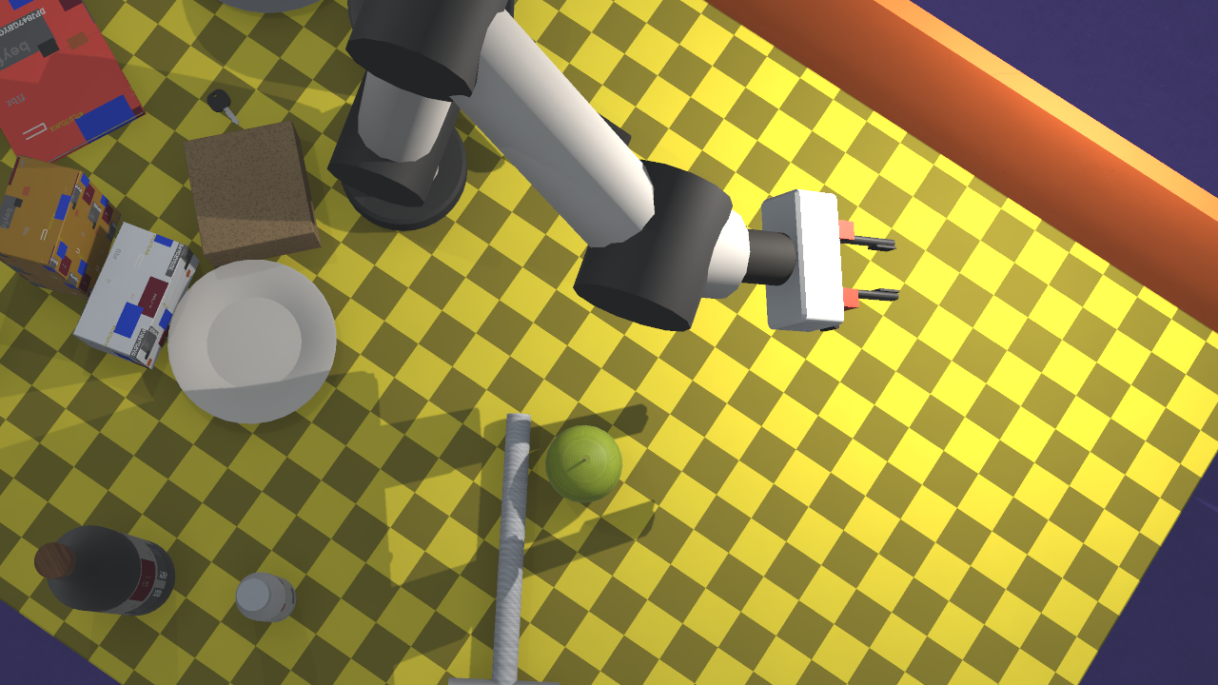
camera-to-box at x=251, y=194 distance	1.7 m.
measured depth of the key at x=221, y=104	1.8 m.
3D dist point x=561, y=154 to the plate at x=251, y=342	0.6 m.
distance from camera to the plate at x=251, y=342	1.7 m.
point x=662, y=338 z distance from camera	1.7 m.
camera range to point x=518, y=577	1.7 m.
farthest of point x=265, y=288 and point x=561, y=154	Point x=265, y=288.
